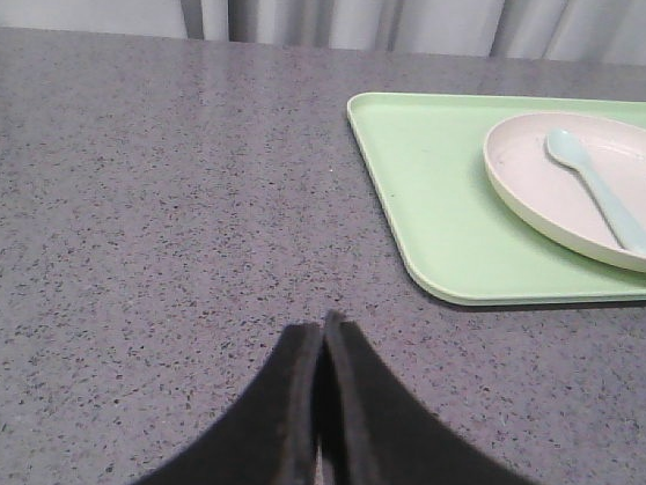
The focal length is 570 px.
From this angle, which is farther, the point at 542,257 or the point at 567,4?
the point at 567,4

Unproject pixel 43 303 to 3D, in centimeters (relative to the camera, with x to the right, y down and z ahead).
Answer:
(-14.9, 3.3, 30.4)

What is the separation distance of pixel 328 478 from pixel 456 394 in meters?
0.205

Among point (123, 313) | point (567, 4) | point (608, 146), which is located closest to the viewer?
point (123, 313)

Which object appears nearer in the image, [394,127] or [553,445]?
[553,445]

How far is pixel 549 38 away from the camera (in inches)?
26.64

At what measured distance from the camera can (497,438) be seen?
0.273 metres

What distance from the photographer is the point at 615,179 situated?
45.9 cm

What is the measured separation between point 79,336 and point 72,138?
20.0 centimetres

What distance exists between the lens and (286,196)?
40.4 centimetres

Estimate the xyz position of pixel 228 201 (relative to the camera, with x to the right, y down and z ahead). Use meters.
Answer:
(-0.065, -0.028, 0.391)

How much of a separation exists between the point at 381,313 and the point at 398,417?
24.6cm

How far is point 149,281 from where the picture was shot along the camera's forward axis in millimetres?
324

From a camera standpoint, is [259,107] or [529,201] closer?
[529,201]

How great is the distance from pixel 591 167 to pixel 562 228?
12.9 cm

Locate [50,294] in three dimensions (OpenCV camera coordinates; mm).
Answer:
(-148, 28, 310)

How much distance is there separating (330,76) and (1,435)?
17.18 inches

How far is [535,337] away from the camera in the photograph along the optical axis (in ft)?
1.067

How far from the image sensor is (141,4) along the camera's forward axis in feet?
1.904

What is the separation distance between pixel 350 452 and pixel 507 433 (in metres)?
0.226

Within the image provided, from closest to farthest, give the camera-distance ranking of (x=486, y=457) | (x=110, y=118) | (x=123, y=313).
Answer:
(x=486, y=457) < (x=123, y=313) < (x=110, y=118)

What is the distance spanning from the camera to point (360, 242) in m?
0.373

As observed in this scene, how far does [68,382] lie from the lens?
269mm
